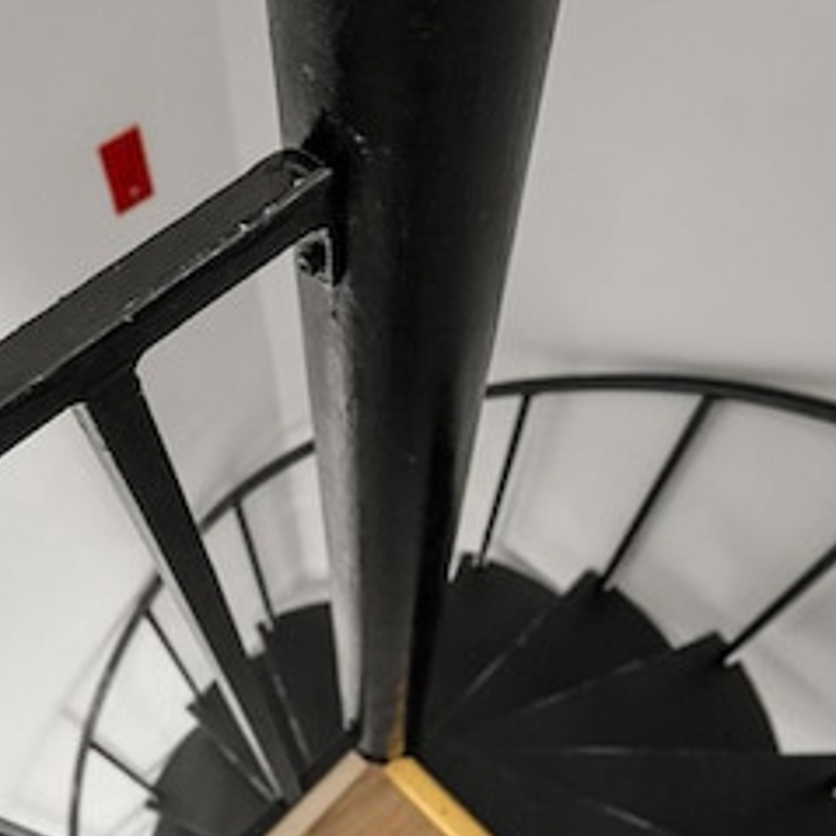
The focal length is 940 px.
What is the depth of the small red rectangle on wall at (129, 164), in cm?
174.9
